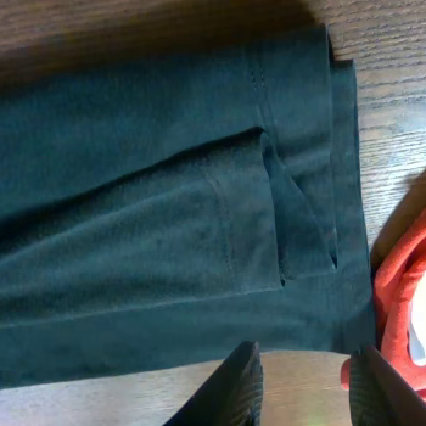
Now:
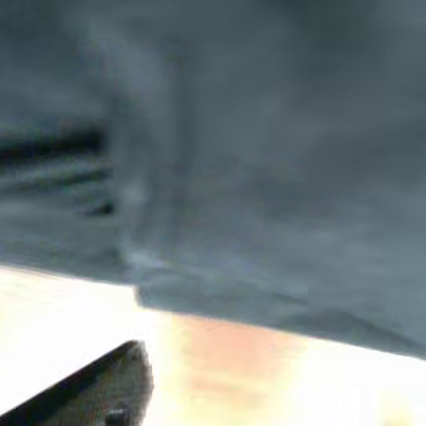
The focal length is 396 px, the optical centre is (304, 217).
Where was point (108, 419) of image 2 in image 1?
on the gripper
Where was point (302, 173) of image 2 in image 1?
out of view
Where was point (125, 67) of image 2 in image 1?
out of view
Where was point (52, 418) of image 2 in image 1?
on the gripper
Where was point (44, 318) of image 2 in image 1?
out of view
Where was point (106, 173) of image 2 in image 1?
out of view
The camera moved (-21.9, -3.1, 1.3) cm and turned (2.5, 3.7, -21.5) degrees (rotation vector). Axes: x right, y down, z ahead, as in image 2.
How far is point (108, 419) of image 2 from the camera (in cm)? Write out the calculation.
Match in image 1: it moves with the camera, so can't triangulate
Depth by eye ≈ 7.9 cm
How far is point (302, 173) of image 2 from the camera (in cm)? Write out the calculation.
Match in image 1: out of view, so can't triangulate
Depth by eye ≈ 17.0 cm
